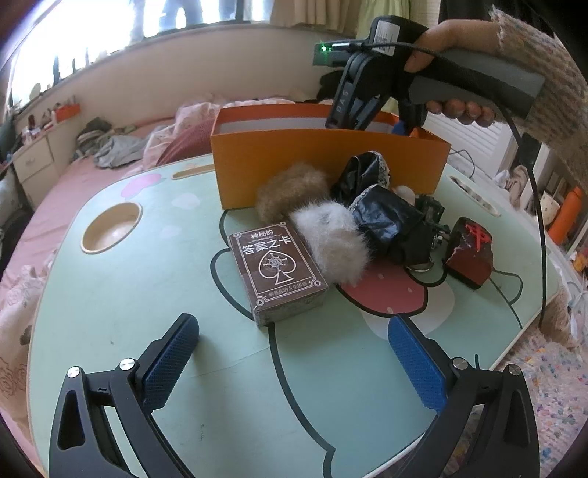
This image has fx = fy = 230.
Input: Camera distance of pixel [265, 355]?
Output: 10.2 cm
Input: Camera distance of pixel [374, 248]?
Output: 12.0 cm
Input: Camera distance of pixel [430, 267]?
Output: 14.5 cm
Input: Camera distance of pixel [468, 292]?
Output: 12.9 cm
